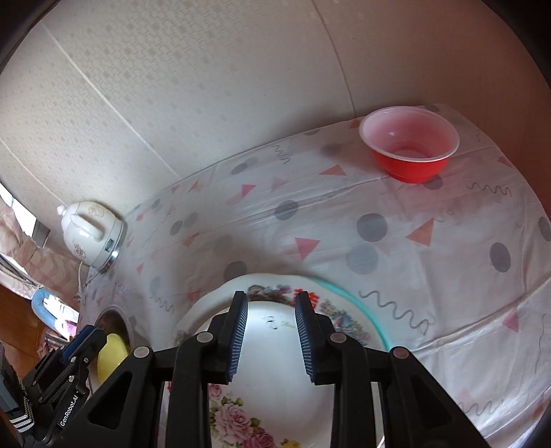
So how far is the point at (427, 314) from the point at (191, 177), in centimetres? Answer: 45.6 centimetres.
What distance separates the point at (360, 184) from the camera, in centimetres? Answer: 22.4 centimetres.
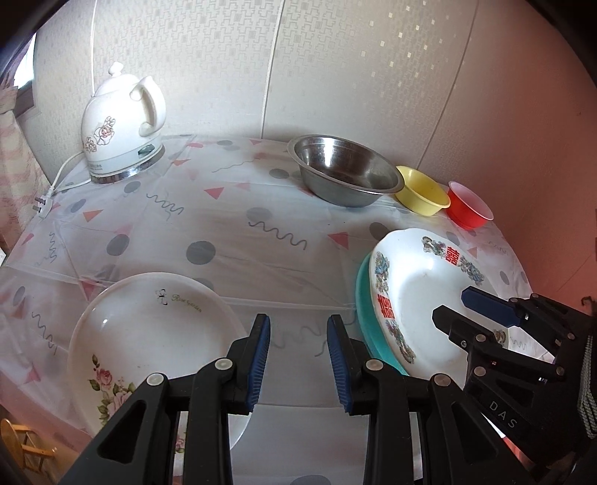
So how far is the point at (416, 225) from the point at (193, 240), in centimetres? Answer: 31.0 centimetres.
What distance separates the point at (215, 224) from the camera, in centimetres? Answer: 24.3 centimetres.
